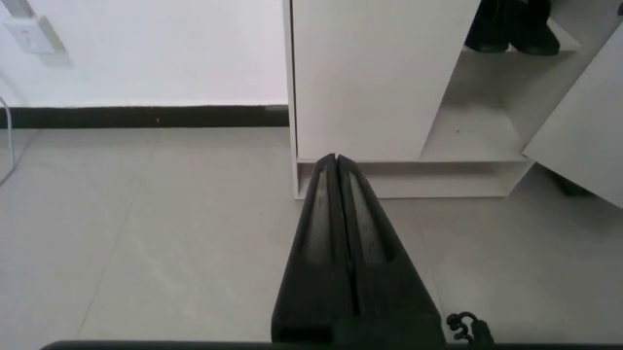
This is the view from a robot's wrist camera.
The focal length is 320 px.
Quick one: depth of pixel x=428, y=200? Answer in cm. 67
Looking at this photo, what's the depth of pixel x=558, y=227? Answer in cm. 64
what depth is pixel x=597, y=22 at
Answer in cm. 43
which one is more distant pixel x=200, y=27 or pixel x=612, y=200 pixel x=200, y=27
